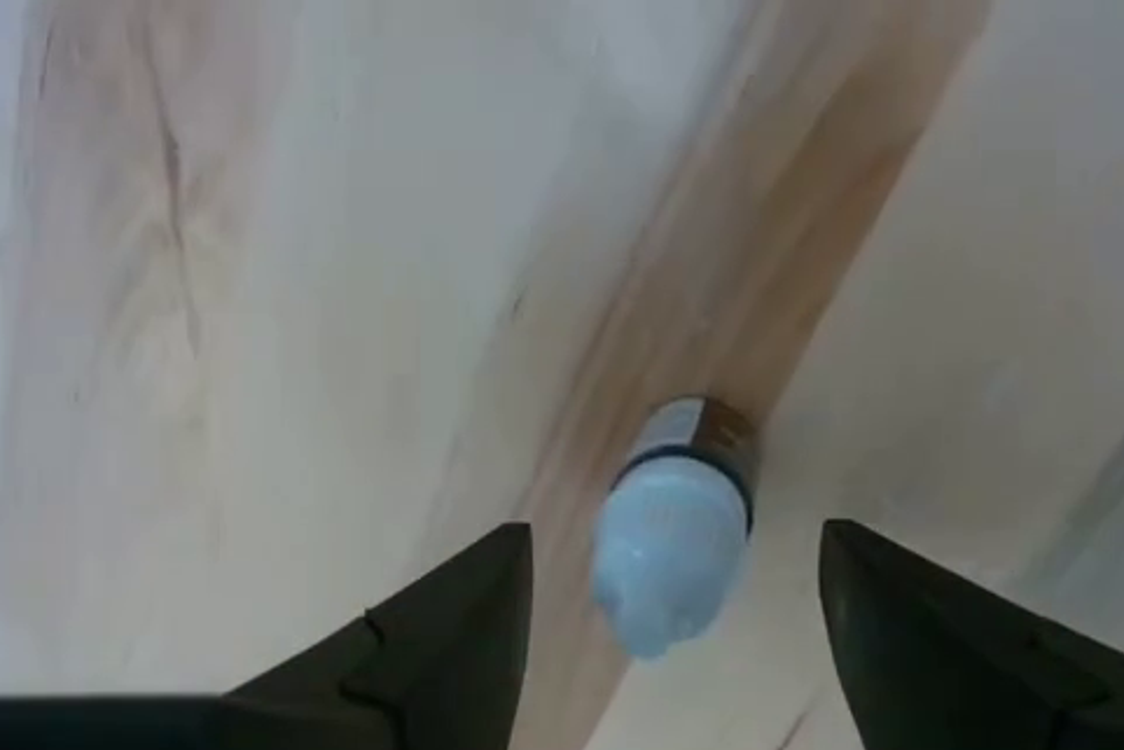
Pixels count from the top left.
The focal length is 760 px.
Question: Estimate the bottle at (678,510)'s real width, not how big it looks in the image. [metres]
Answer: Just about 0.017 m.

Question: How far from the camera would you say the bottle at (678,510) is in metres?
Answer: It's roughly 0.081 m from the lens.

